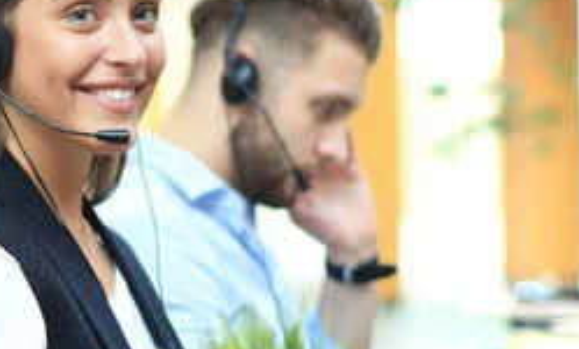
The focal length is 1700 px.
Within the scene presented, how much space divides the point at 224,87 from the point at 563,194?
9.81 meters

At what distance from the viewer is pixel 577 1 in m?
12.1

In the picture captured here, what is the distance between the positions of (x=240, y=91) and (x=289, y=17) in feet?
0.50

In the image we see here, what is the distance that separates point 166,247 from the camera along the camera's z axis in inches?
97.5

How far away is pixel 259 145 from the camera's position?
2850 mm

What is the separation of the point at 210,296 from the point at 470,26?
889 centimetres

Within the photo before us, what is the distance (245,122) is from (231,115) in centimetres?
3

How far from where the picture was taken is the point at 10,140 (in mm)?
1833

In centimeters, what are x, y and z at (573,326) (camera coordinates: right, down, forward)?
(58, 31, 359)

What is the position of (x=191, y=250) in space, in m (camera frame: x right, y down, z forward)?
(-0.14, 0.11, 2.51)

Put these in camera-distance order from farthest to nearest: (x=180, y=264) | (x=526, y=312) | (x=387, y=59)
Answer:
(x=387, y=59)
(x=526, y=312)
(x=180, y=264)

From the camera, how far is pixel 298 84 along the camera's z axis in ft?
9.30

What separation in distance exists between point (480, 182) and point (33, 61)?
37.3ft

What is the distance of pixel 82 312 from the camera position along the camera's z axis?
1685mm

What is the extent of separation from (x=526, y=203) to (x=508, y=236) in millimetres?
294

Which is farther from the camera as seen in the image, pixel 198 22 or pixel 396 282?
pixel 396 282

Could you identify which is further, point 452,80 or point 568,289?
point 452,80

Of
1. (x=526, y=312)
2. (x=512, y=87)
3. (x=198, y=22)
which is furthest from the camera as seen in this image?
(x=512, y=87)

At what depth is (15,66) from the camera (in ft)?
6.02

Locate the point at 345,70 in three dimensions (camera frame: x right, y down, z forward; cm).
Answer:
(9, -17, 285)

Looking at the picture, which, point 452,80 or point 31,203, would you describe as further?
point 452,80

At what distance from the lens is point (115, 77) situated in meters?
1.82

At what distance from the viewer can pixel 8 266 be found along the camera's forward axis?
1.61m
